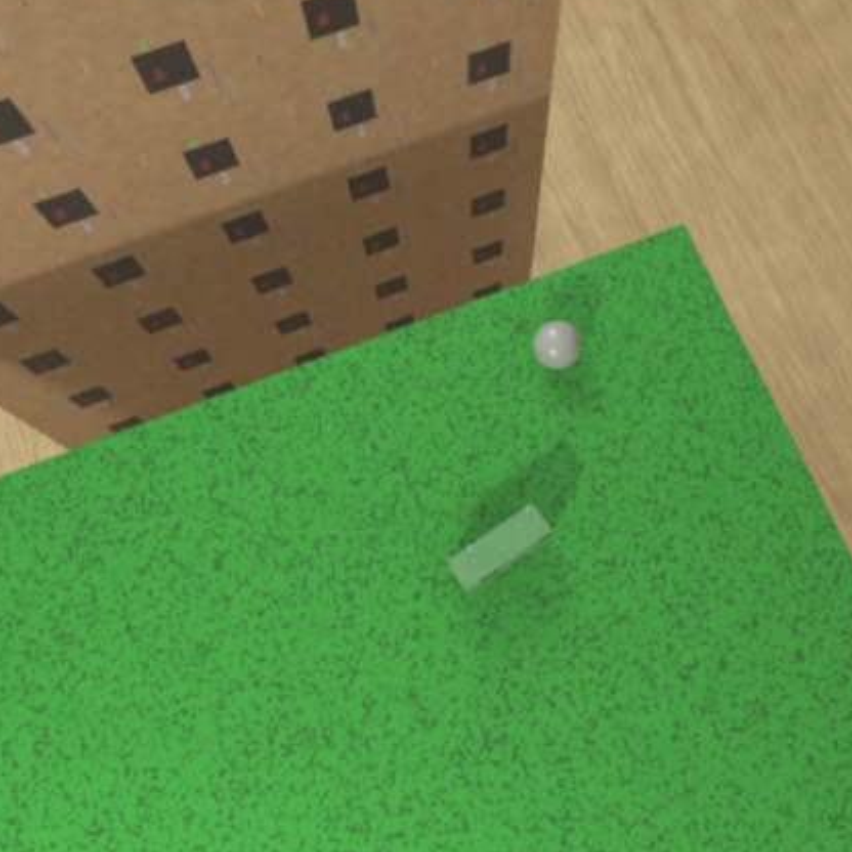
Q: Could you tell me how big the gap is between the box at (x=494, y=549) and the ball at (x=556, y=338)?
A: 121 mm
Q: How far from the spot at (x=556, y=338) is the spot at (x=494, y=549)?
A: 182 mm
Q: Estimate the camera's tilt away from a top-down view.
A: 16 deg
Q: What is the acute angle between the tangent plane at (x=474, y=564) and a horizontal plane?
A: 1 deg
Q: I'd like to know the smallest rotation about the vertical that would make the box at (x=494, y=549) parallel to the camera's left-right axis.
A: 33 deg
